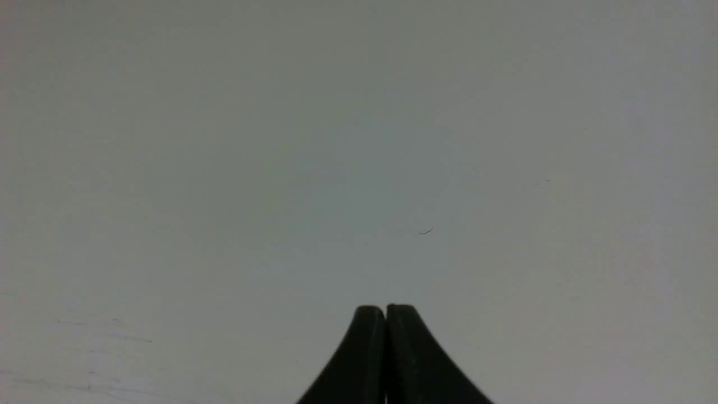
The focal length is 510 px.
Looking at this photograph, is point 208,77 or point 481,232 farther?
point 208,77

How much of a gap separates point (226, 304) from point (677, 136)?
774mm

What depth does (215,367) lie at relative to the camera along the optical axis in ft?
3.046

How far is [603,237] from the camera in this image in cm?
75.6

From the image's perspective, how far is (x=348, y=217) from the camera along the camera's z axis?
850 millimetres

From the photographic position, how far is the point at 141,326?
95.4cm

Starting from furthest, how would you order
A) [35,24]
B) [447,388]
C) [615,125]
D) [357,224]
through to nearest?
[35,24], [357,224], [615,125], [447,388]

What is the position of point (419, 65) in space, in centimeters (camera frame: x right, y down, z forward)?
(7.9, -23.3, 81.3)

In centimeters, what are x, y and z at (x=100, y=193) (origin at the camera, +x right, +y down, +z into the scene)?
(-49.8, -3.3, 94.5)

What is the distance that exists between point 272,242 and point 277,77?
0.283m

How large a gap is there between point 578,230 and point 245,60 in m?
0.609

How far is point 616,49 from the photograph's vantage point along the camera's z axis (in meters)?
0.755

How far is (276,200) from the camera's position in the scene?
878 mm

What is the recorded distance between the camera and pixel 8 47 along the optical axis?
0.973 m

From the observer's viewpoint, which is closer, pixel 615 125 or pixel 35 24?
pixel 615 125

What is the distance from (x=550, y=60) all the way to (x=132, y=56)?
0.716 metres

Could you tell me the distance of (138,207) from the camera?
93.1 cm

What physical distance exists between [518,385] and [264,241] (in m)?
0.476

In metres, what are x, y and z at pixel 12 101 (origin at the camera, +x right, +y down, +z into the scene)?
(-0.683, -0.209, 0.973)

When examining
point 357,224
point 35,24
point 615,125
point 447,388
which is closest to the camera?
point 447,388

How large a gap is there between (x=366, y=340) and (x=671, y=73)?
2.651 feet

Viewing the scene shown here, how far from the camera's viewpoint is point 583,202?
2.503ft

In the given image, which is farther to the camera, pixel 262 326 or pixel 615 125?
pixel 262 326
